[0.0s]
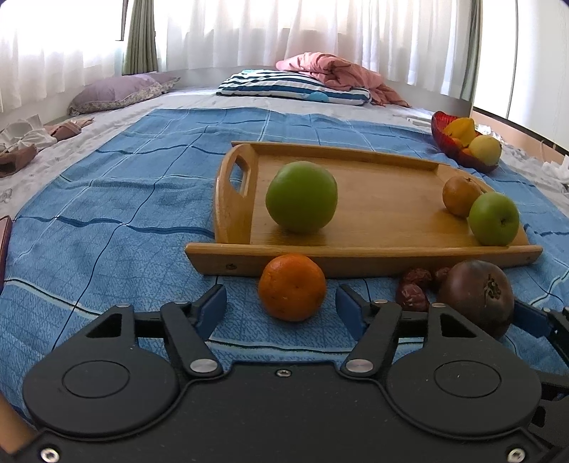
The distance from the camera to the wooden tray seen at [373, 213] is 27 cm.
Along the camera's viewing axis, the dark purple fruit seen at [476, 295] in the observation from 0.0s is 13 cm out.
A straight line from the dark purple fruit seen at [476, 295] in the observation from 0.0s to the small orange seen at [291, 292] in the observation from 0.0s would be 12 cm long.
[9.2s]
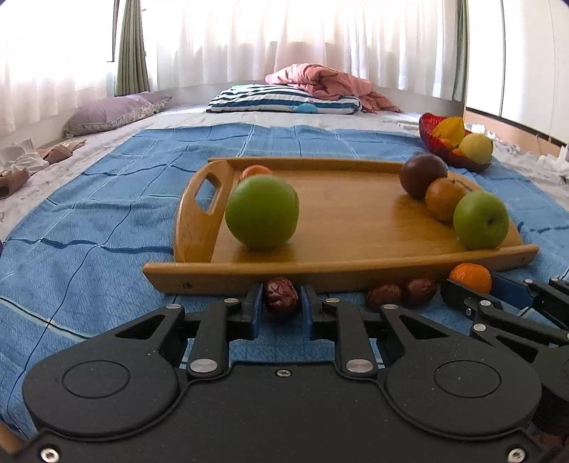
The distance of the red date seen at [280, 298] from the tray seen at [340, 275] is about 5 cm.
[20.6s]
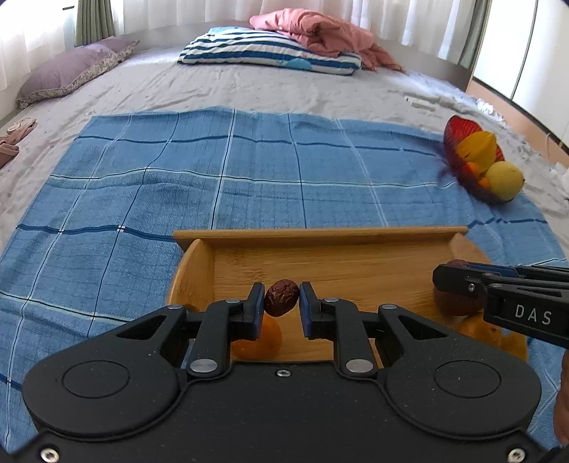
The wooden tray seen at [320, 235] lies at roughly 28 cm from the camera.
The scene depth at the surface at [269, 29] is 92 cm.
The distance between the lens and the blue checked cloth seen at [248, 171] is 37 cm.
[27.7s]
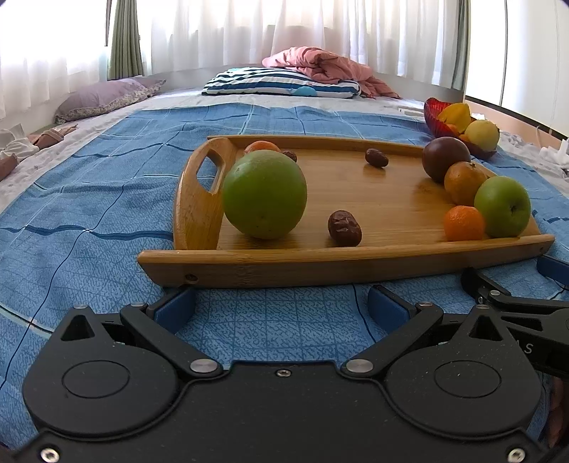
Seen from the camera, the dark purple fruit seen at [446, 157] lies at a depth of 26 cm.
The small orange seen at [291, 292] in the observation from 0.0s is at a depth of 15 cm.
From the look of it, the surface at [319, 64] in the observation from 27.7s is 103 cm from the camera.
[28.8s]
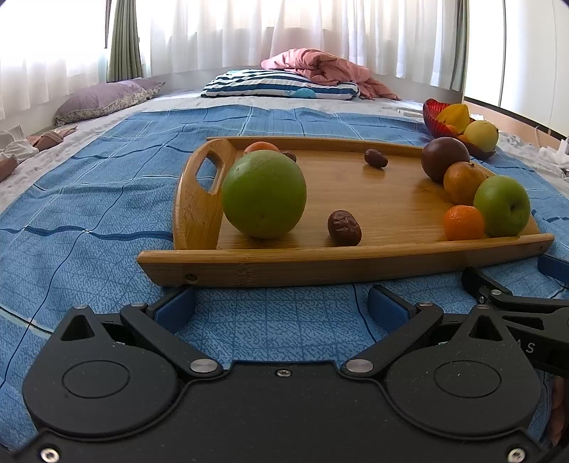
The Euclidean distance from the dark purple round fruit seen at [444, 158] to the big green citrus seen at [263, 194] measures 23 cm.
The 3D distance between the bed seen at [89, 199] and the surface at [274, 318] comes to 25 cm.
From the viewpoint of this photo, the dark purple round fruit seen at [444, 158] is 26 cm away.
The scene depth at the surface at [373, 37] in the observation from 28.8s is 135 cm.
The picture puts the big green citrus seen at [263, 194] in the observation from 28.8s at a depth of 16 cm.
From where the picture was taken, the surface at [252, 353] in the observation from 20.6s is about 18 cm away.
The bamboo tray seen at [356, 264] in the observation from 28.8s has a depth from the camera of 15 cm.
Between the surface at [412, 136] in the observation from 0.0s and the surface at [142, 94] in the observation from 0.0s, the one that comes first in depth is the surface at [412, 136] in the observation from 0.0s.
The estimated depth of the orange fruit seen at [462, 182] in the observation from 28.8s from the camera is 23 cm.
